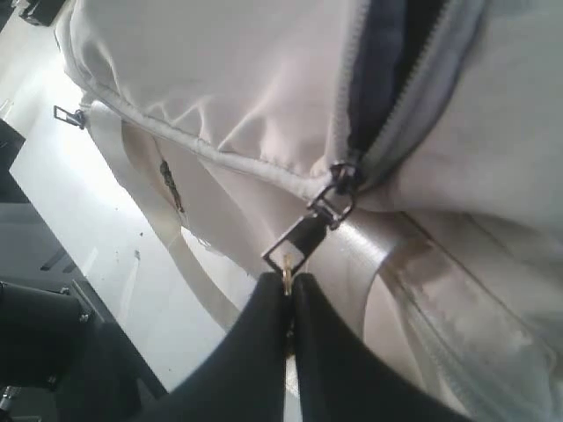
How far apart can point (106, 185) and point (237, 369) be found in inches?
24.18

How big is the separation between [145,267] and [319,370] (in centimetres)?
44.1

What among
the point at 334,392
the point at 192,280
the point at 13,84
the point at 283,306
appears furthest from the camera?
the point at 13,84

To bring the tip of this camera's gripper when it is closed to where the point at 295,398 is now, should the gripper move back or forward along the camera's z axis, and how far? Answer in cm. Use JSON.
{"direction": "forward", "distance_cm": 18.6}

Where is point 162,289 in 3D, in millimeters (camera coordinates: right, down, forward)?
(-121, 99, 444)

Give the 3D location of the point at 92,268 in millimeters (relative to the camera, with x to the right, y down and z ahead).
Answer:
(-242, 97, 560)

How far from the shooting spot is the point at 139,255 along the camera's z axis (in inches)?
19.65

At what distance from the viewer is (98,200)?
24.83 inches

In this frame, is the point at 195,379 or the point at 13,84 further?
the point at 13,84

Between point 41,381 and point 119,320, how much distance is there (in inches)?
3.90

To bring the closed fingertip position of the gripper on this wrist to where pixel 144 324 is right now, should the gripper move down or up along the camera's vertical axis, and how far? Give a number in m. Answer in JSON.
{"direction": "down", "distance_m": 0.100}

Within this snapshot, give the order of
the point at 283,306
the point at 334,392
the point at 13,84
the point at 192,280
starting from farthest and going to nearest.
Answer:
the point at 13,84
the point at 192,280
the point at 283,306
the point at 334,392

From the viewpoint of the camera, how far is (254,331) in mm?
87

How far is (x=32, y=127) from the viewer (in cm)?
103.6

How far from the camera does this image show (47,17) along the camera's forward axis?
4.699 ft

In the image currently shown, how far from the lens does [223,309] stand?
0.37 m

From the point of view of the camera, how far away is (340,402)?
0.06 meters

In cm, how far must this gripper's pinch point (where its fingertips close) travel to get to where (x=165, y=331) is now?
33.0

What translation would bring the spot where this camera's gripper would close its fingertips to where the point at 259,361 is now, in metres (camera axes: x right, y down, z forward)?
(-0.005, -0.004, -0.044)

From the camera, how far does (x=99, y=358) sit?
1.498 ft

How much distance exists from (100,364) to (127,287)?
0.08m

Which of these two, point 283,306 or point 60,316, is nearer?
point 283,306

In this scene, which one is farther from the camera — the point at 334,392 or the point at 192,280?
the point at 192,280

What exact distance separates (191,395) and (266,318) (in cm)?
2.7

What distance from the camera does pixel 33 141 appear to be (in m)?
0.97

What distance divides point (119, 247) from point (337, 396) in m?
0.52

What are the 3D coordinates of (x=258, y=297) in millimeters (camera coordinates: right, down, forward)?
(-5, 24, 101)
